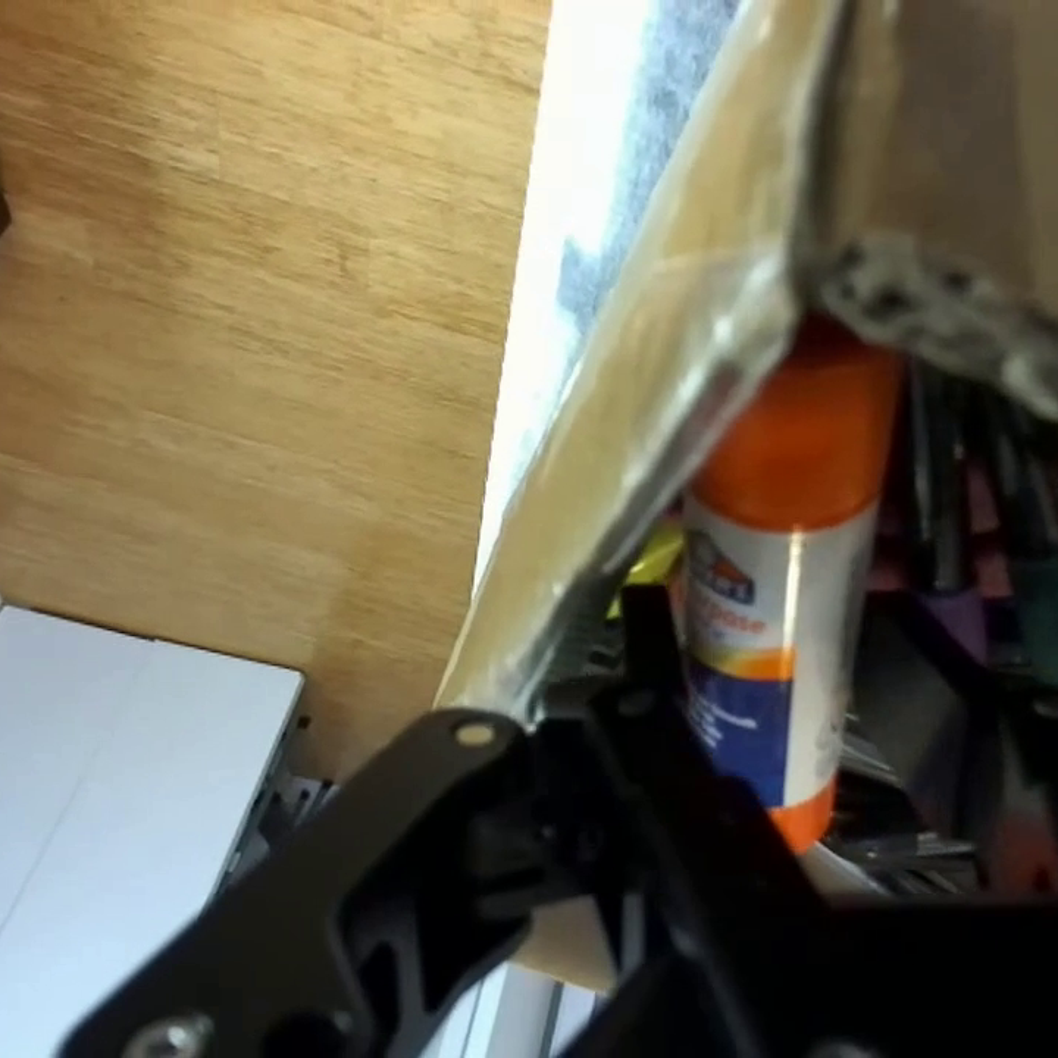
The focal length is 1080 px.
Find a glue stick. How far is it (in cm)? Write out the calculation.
Location: (785, 588)
Edge pixels: (673, 571), (860, 601)
Span in the image = √((860 - 673)² + (601 - 571)²) = 189 px
Real span ≈ 2.7 cm
Depth = focal length · real span / span in the image = 1080 · 2.7 / 189 = 15.4 cm
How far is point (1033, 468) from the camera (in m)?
0.152
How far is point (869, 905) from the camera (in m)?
0.093
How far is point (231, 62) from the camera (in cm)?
131.4
